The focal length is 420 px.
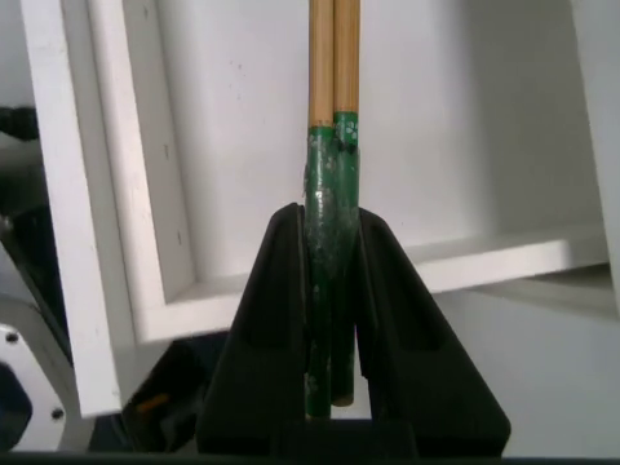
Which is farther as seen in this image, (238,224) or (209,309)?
(238,224)

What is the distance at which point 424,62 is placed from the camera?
366mm

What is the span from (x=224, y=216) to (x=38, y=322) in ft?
0.517

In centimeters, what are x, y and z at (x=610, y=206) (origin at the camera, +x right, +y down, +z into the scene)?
(13.5, -1.2, 19.2)

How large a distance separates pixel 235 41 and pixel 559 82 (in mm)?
290

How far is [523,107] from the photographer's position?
377 millimetres

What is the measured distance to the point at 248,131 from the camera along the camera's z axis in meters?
0.348

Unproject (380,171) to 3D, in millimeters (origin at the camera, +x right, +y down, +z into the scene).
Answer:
(59, -52, 355)

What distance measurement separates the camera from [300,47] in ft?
1.156

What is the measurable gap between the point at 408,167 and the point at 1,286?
33.0 centimetres

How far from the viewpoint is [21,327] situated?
0.284 m

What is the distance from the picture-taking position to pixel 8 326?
0.279 meters

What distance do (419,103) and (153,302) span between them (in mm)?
271

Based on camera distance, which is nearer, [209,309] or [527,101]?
[209,309]

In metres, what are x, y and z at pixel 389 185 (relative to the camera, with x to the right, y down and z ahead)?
(0.066, -0.040, 0.356)

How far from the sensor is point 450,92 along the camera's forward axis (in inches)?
14.51

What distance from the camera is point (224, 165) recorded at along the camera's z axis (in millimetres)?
347

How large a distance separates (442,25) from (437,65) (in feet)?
0.122

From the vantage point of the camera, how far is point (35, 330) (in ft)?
0.960

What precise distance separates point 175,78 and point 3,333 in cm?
23.1
